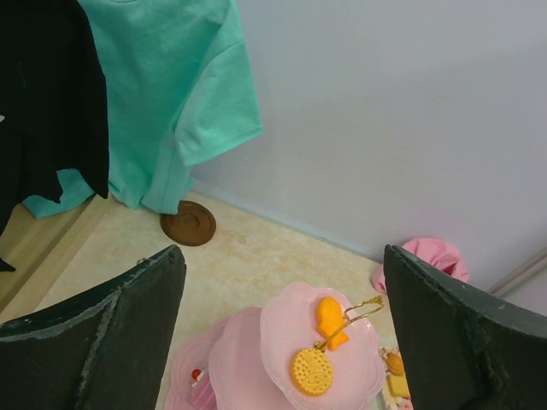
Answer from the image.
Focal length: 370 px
Q1. Give me the range from the camera to point [227, 164]. A rough figure will do.
A1. Around 0.80 m.

Q2. Estimate the true distance between point [101, 49] and point [227, 164]. A rough figure will do.
A2. Roughly 0.34 m.

Q3. Give me the range from the camera to point [449, 320]. A rough figure will do.
A3. Somewhere near 0.09 m.

Q4. Along the viewing direction, how far away is point [81, 359]? A rough figure will do.
A4. Close to 0.07 m.

